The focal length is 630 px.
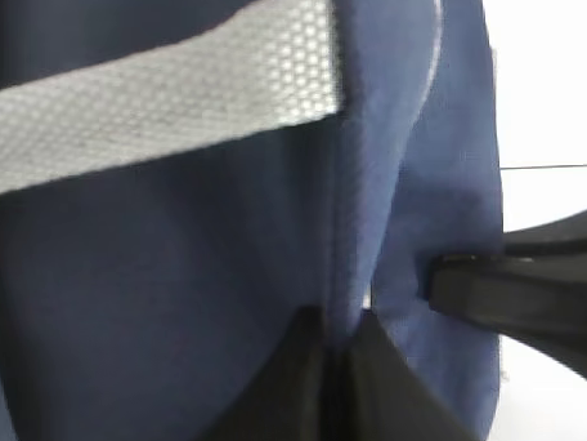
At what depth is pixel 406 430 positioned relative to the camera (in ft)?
0.25

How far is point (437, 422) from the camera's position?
79 millimetres

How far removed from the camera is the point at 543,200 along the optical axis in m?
0.86

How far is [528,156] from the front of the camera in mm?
853

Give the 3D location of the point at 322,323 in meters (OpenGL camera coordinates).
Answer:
(0.005, -0.018, -0.109)

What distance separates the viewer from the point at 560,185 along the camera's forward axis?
2.761 feet

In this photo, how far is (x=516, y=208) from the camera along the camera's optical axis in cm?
88.7

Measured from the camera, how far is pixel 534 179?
2.810 ft

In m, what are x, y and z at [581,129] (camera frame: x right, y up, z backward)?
(0.369, 0.117, -0.799)

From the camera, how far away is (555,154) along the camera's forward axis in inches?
32.85

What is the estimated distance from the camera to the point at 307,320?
0.362 feet
